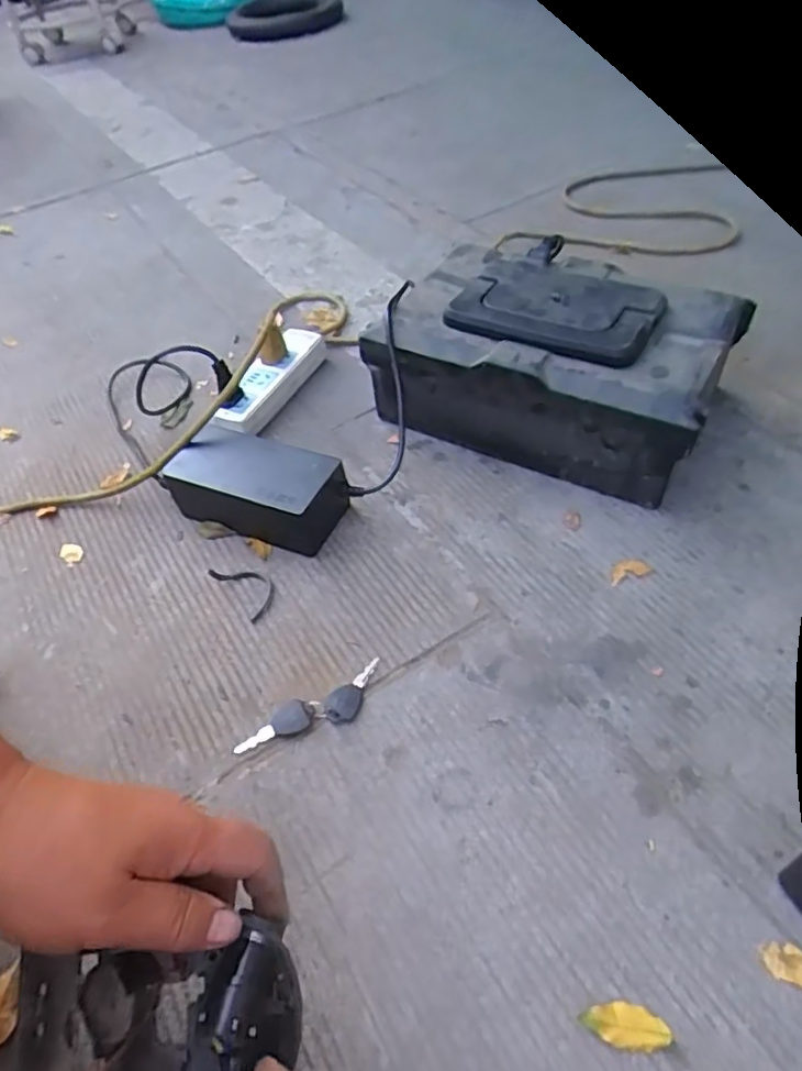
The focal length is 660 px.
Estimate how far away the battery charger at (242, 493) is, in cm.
62.0
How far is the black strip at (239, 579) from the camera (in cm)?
57.4
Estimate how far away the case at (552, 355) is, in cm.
66.9
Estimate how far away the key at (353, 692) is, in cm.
50.2
